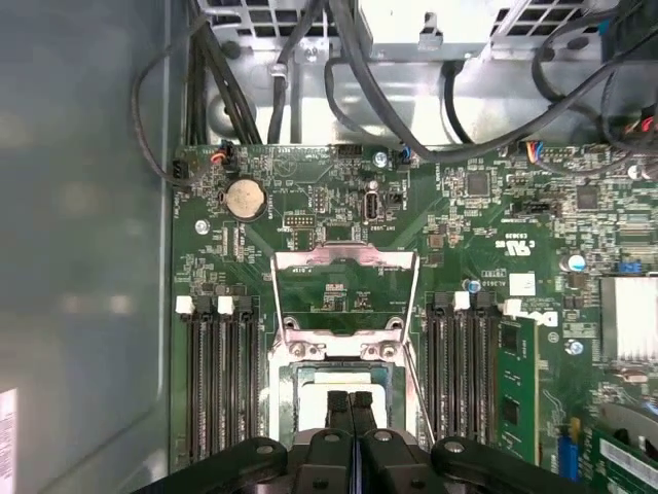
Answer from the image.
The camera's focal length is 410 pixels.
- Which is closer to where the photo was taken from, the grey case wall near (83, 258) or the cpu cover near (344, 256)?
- the grey case wall
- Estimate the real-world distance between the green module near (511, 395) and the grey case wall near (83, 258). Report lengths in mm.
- 191 mm
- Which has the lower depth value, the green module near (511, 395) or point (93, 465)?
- point (93, 465)
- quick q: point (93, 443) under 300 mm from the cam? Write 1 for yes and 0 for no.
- 1
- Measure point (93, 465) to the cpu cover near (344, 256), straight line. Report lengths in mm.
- 136 mm
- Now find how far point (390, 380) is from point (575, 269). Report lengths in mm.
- 109 mm
